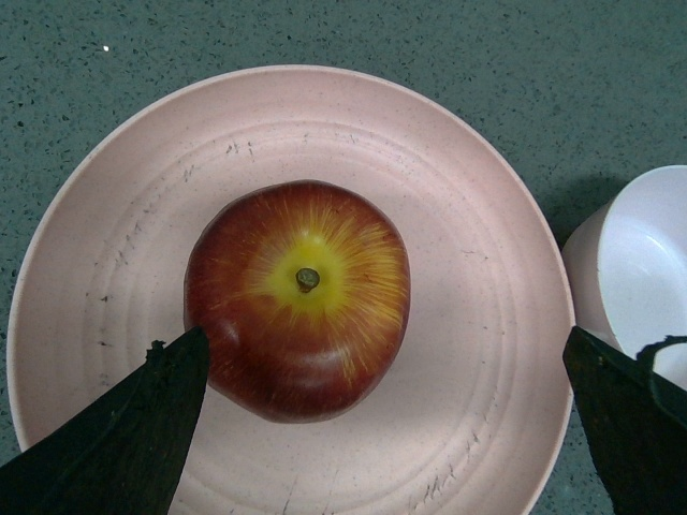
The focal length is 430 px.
[request] If the gripper's fingertips are the origin and the axes are the camera's (x right, y down, z forward), what are the apple's coordinates in metres?
[reply] (-0.023, -0.013, 0.020)
